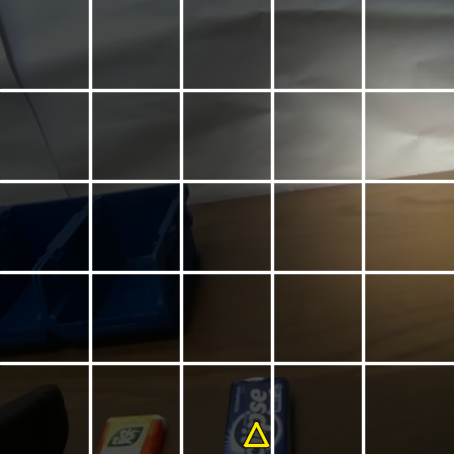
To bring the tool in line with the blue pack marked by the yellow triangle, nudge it left.
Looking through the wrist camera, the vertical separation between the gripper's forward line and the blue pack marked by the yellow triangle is 14.8 centimetres down.
